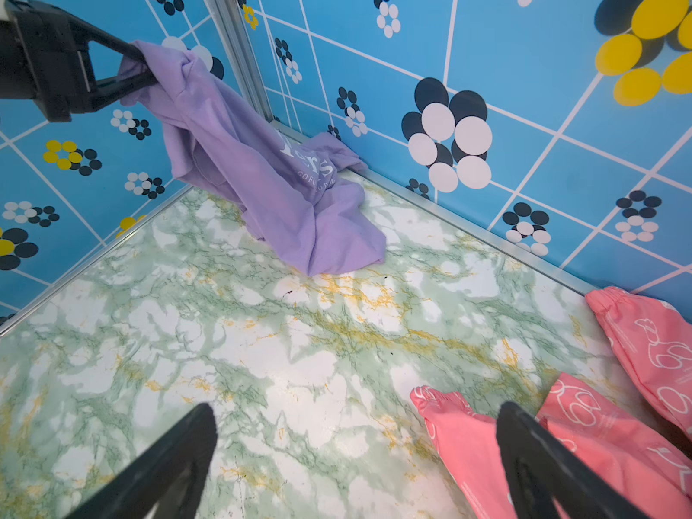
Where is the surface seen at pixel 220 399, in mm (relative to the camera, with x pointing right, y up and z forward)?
(-164, -173, 390)

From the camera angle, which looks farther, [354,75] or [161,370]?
[354,75]

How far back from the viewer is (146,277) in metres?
0.502

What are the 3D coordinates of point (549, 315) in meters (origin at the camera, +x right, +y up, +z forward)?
(0.280, -0.072, 0.394)

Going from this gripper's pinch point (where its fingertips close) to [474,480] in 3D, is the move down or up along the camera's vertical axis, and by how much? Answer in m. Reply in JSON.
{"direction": "down", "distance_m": 0.125}

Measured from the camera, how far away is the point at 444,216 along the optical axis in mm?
509

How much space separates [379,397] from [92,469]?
0.359 m

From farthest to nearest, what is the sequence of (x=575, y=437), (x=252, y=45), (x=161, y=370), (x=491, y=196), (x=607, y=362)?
(x=252, y=45), (x=491, y=196), (x=161, y=370), (x=607, y=362), (x=575, y=437)

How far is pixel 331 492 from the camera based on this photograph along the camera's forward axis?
1.076ft

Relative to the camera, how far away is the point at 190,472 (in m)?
0.082

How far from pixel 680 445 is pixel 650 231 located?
0.221 m

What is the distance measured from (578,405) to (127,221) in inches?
31.84

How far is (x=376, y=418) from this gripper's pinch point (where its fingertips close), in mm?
296

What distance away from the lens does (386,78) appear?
43.9cm

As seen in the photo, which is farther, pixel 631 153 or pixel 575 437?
pixel 631 153

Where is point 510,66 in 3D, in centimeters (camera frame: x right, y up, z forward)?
(18.9, 20.8, 32.3)

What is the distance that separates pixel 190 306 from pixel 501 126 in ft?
1.683

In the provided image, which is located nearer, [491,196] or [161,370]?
[161,370]

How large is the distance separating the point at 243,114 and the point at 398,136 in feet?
0.867

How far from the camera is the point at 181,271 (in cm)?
49.9

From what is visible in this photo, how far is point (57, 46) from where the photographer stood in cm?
21.3

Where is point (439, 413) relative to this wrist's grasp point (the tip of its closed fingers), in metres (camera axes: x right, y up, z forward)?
(0.089, -0.091, 0.185)

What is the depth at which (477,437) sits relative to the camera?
25.7cm

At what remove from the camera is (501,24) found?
303mm

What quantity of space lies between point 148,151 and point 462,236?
2.027 feet

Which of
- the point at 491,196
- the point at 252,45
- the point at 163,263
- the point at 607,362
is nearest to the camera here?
the point at 607,362

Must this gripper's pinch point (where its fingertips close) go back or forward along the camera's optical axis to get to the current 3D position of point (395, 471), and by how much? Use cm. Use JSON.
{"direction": "forward", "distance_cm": 23.4}
